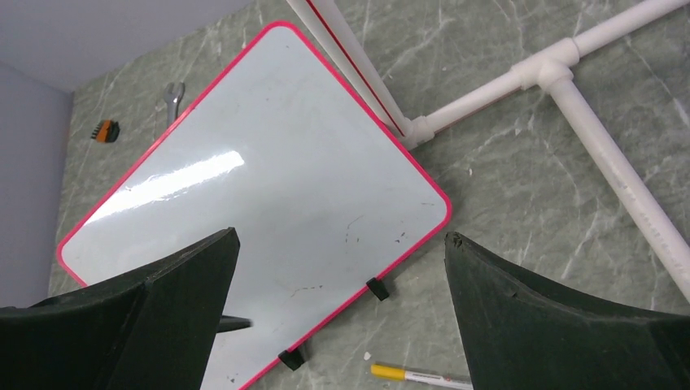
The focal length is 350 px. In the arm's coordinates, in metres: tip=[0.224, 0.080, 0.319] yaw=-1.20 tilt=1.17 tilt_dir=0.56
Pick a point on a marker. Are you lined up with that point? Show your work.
Marker: pixel (389, 373)
Spot straight below the gripper: (452, 271)
Gap right in the picture ≈ -0.080 m
Gap up in the picture ≈ -0.118 m
Picture right, in the arm's axes = (cos(yaw), sin(yaw)) = (cos(-1.20), sin(-1.20)) = (0.362, -0.932)
Picture up, in the arm's axes = (-sin(yaw), cos(yaw)) = (0.932, 0.362)
Move = gap right × picture right + gap up × picture up = -0.080 × (0.362, -0.932) + (-0.118) × (0.932, 0.362) = (-0.139, 0.032) m
Goal = tip + move = (0.224, 0.080) + (-0.139, 0.032) = (0.085, 0.112) m
Length of the move = √((-0.139)² + 0.032²) = 0.143 m
Lined up (within 0.02 m)? 0.143 ≥ 0.02, so no
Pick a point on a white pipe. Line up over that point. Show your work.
White pipe: pixel (669, 245)
Spot straight below the gripper: (452, 271)
Gap right in the picture ≈ 0.204 m
Gap up in the picture ≈ 0.018 m
Picture right, in the arm's axes = (cos(yaw), sin(yaw)) = (cos(-1.20), sin(-1.20)) = (0.362, -0.932)
Picture up, in the arm's axes = (-sin(yaw), cos(yaw)) = (0.932, 0.362)
Move = gap right × picture right + gap up × picture up = 0.204 × (0.362, -0.932) + 0.018 × (0.932, 0.362) = (0.091, -0.184) m
Goal = tip + move = (0.224, 0.080) + (0.091, -0.184) = (0.315, -0.104) m
Length of the move = √(0.091² + (-0.184)²) = 0.205 m
Lined up already (within 0.02 m)? 0.205 ≥ 0.02, so no
